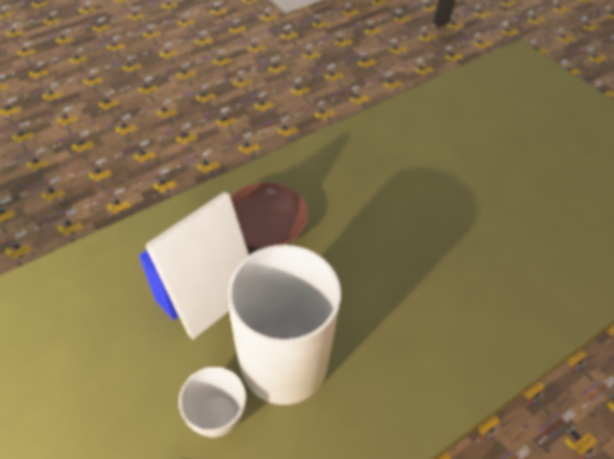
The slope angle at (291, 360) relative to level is 89 deg.
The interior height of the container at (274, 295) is 6.6 inches.
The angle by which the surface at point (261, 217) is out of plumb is 89 deg.
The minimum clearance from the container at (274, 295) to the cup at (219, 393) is 0.5 inches.
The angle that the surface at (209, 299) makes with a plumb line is 16 deg.
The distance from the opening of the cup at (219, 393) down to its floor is 2.1 inches.
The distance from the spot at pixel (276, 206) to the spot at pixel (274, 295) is 8.1 inches.
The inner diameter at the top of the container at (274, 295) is 4.1 inches.
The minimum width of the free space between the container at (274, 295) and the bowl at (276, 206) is 3.9 inches.
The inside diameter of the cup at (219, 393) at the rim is 2.7 inches.
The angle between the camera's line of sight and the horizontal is 53 deg.
